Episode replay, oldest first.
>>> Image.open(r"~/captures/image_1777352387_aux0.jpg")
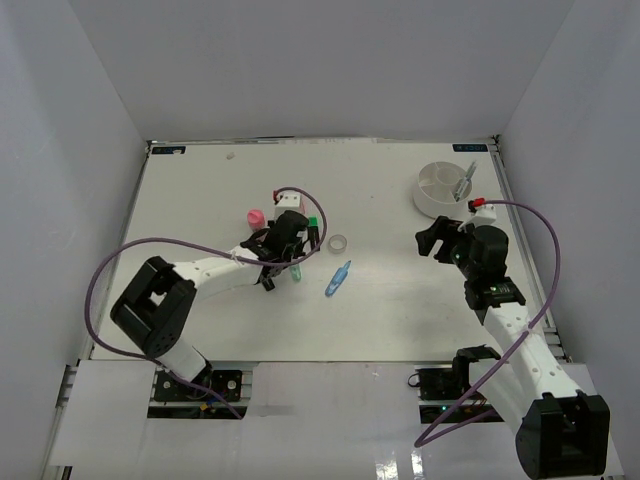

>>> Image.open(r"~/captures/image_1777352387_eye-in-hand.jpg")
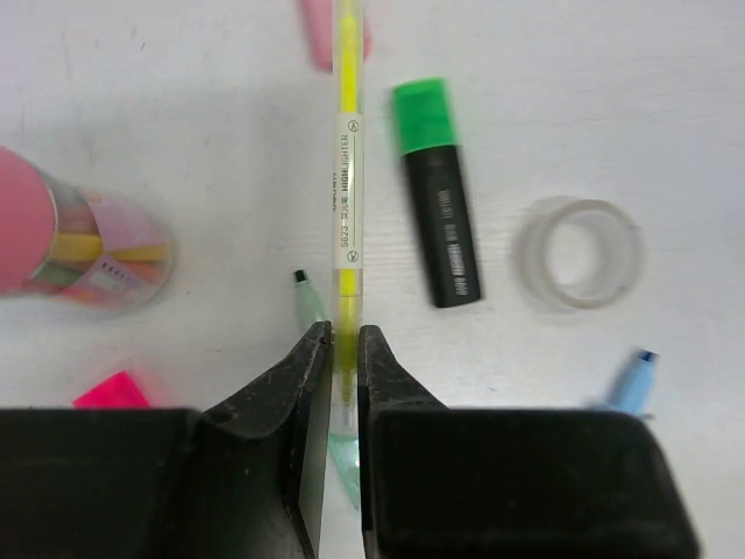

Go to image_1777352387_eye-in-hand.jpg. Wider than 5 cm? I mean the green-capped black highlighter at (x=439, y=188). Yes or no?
no
